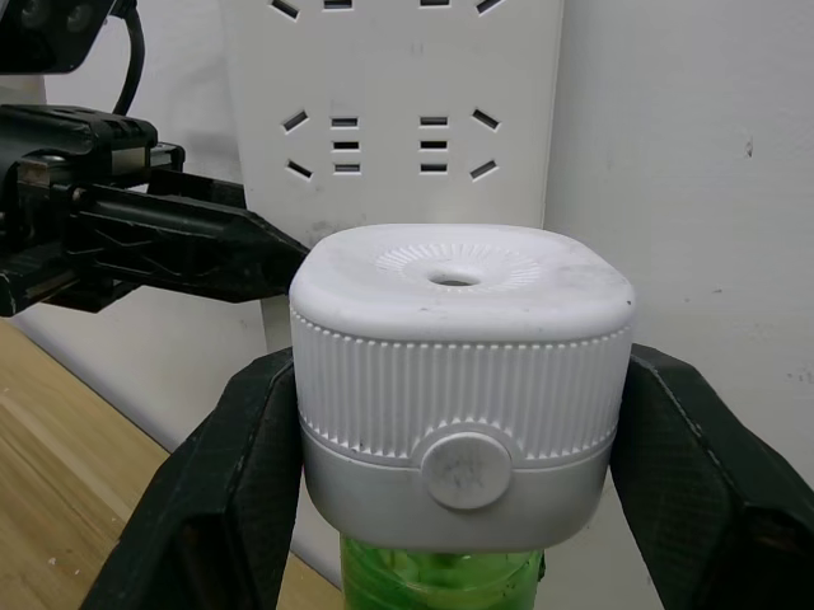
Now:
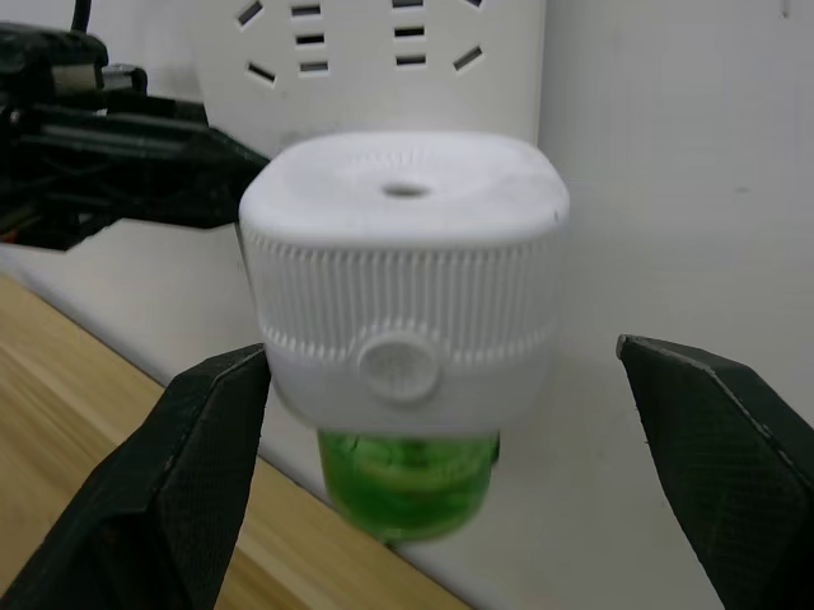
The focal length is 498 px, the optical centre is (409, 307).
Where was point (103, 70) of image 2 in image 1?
[151, 151]
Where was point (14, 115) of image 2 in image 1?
[77, 192]
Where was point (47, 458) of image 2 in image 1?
[26, 509]
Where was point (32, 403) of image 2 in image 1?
[14, 450]
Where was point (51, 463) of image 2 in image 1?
[29, 514]
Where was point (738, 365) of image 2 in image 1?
on the gripper
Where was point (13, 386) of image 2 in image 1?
out of view
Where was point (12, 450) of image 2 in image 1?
out of view
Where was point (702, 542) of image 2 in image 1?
on the gripper
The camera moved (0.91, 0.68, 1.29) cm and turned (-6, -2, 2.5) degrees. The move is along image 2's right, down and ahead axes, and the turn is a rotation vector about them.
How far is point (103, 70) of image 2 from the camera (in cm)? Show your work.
Same point in image 1: (151, 151)
Lens distortion: small
With the camera's turn undone = (151, 151) rotated by (6, 2, -2.5) degrees = (156, 106)
Shift in x = 156 - 103 = 53 px
Pixels from centre = 156 - 409 = -253 px
Depth = (focal length × move right - pixels from centre × move ahead) / shift = (498 × 0.91 - (-253) × 1.29) / 53 = (453.18 - (-326.37)) / 53 = 779.55 / 53 = 14.7 cm
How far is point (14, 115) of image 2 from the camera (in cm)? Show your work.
Same point in image 1: (77, 192)
Lens distortion: too large to triangulate
Depth by eye ≈ 12.3 cm
